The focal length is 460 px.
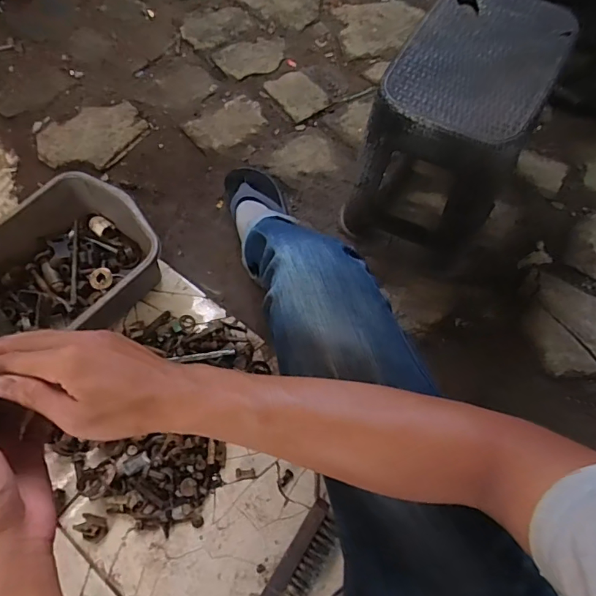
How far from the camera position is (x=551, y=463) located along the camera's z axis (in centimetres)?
28.1

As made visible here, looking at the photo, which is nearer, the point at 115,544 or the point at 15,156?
the point at 115,544

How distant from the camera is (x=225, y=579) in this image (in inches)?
25.48

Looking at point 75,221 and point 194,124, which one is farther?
point 194,124

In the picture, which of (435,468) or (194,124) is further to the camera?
(194,124)

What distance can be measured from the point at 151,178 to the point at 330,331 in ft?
2.302

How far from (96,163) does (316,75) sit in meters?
0.505

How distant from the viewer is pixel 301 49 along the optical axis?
1.034 metres

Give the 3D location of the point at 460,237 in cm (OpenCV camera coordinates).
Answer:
(25.6, -9.6, 73.4)

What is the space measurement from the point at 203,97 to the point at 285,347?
800 mm

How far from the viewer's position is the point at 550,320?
78.2 centimetres

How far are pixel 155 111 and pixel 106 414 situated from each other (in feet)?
2.755

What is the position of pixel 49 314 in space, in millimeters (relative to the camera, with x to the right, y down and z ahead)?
(-425, 28, 781)

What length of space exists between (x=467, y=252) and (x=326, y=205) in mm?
270

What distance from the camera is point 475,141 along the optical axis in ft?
1.803

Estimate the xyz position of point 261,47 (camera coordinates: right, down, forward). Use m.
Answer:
(-0.083, -0.568, 1.035)

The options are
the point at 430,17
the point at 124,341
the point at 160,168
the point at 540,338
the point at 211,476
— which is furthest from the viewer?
the point at 160,168

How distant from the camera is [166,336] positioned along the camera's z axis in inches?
30.56

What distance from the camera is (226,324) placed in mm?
795

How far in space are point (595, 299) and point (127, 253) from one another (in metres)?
0.816

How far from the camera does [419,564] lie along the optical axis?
0.363 meters

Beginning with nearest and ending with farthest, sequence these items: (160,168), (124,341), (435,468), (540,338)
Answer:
(435,468) → (124,341) → (540,338) → (160,168)

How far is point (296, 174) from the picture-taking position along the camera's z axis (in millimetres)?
905
